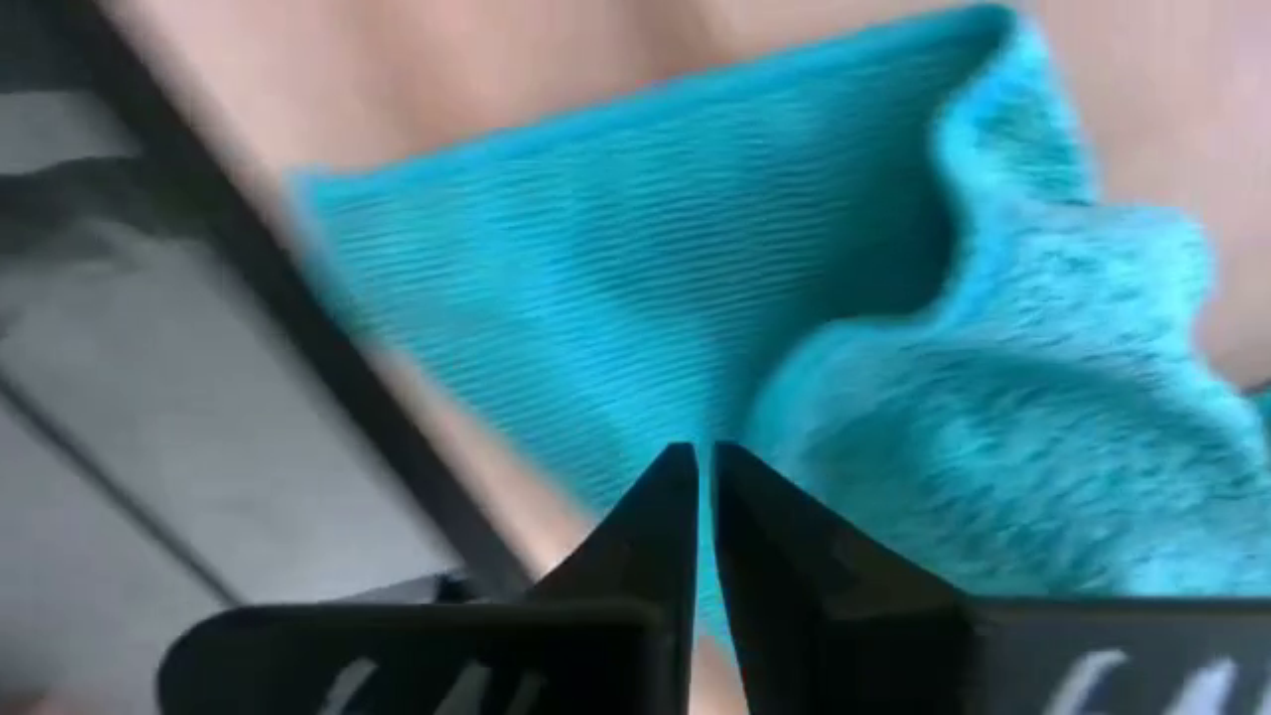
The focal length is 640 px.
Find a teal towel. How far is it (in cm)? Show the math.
Location: (791, 257)
Endpoints: (522, 451), (1209, 275)
Apparent span = sqrt((1209 - 522)**2 + (451 - 275)**2) = 709 px
Physical span ~ 13.4 cm
Depth = focal length * physical span / apparent span = 640 * 13.4 / 709 = 12.1 cm
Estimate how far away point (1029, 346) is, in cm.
11.0
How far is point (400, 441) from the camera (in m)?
0.156
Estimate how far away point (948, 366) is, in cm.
11.8
